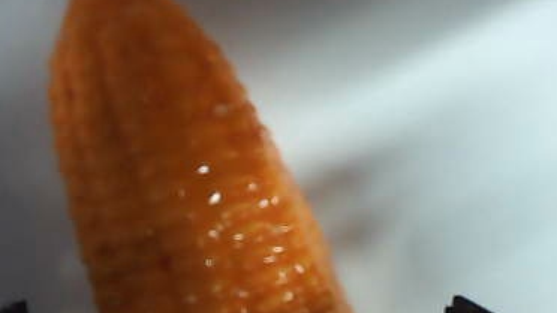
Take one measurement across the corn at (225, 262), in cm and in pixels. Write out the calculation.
Real size ≈ 4.6 cm
Edge pixels: (96, 303), (320, 233)
Size in the image = sqrt((320 - 96)^2 + (303 - 233)^2) = 235 px
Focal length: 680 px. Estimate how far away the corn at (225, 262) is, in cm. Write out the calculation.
Depth = focal length * real size / size in the image = 680 * 4.6 / 235 = 13.3 cm
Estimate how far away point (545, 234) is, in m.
0.182
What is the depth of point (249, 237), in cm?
12.4
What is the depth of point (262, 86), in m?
0.165
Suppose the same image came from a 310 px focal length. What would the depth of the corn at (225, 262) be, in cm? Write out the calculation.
Depth = focal length * real size / size in the image = 310 * 4.6 / 235 = 6.1 cm
